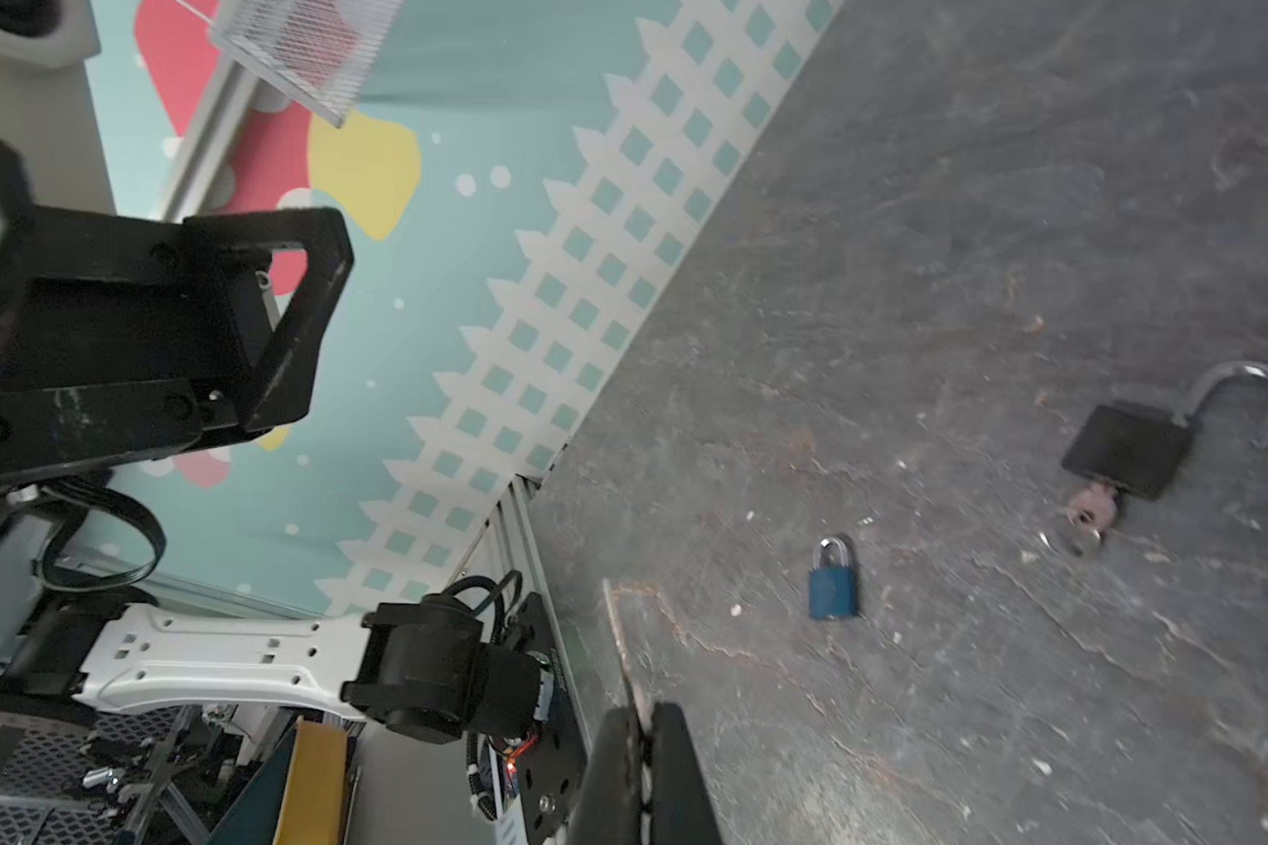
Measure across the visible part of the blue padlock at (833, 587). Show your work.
Actual span ≈ 4.7 cm
Edges: (832, 536), (834, 619)
Apparent span = √((834 − 832)² + (619 − 536)²) = 83 px
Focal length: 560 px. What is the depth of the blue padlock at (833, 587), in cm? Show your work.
Depth = focal length × actual span ÷ apparent span = 560 × 4.7 ÷ 83 = 31.7 cm
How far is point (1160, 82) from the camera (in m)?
0.280
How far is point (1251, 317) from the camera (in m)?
0.216
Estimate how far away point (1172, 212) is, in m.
0.252
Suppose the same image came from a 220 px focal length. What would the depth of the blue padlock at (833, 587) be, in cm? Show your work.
Depth = focal length × actual span ÷ apparent span = 220 × 4.7 ÷ 83 = 12.5 cm
